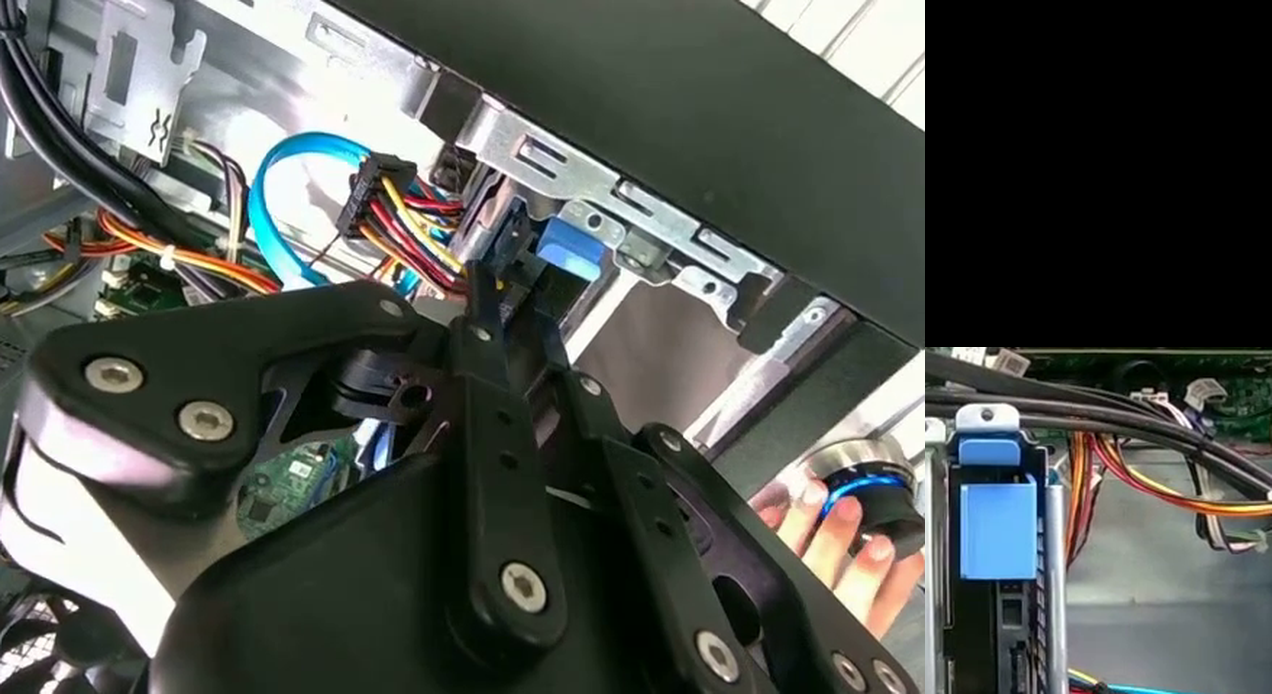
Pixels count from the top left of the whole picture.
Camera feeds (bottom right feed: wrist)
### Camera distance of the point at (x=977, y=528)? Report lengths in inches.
About 6.1 in.

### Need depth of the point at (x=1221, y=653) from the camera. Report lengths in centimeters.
About 33.5 cm.

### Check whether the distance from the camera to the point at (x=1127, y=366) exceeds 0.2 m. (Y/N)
Y.

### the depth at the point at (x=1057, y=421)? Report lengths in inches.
About 9.1 in.

